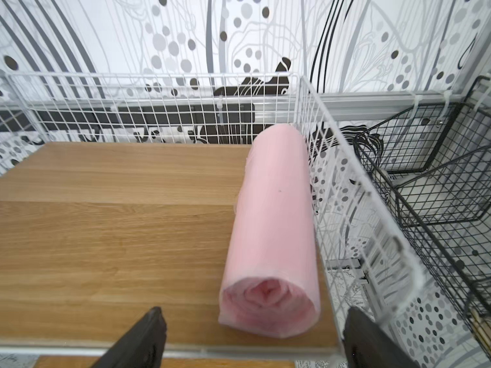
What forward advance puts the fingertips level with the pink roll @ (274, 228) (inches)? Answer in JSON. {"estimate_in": 1.0}
